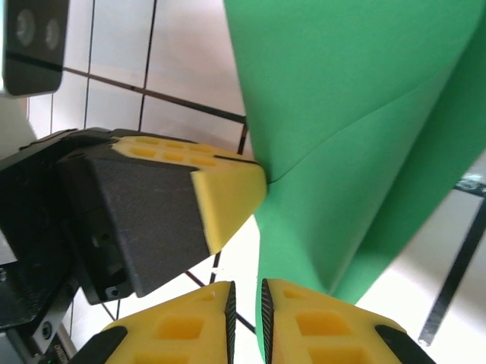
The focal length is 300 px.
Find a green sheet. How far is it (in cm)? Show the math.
Pixel: (365, 90)
Edge pixels: (254, 151), (480, 151)
Size in the image = 480 - 254 = 226 px
Actual size: about 8.6 cm
Depth = focal length * actual size / size in the image = 300 * 8.6 / 226 = 11.4 cm
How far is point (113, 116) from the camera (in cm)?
24.3
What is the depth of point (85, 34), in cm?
27.1
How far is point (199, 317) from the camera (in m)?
0.07
